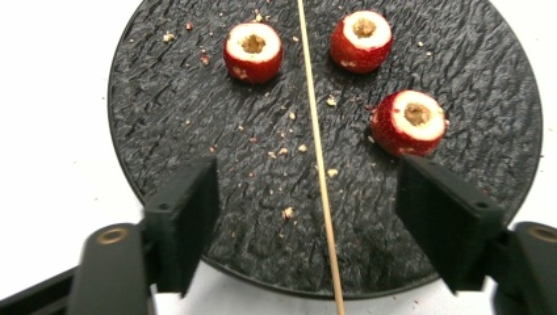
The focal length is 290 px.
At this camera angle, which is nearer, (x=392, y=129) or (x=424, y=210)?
(x=424, y=210)

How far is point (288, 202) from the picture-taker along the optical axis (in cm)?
12.7

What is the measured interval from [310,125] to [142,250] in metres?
0.102

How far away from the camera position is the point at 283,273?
0.108 metres

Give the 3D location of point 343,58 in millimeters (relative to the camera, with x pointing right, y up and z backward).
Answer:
(34, 52, -148)

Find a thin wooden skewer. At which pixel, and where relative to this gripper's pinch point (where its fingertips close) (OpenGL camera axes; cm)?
(319,160), offset (1.0, 0.6, -2.1)

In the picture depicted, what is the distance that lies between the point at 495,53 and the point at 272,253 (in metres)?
0.156

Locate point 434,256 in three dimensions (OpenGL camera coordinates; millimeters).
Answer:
(43, -28, -79)

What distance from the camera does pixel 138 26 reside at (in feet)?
0.484

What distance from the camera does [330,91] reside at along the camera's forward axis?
0.500 ft

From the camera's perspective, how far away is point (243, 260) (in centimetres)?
11.0

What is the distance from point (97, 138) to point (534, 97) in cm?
22.1

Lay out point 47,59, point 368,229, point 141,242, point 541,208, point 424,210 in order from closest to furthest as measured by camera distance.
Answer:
1. point 141,242
2. point 424,210
3. point 368,229
4. point 541,208
5. point 47,59

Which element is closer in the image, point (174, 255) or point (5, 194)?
point (174, 255)

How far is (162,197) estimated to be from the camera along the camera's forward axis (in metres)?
0.070

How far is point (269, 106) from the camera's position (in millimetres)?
147

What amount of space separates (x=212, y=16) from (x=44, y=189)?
0.411 ft

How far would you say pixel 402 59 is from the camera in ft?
0.523
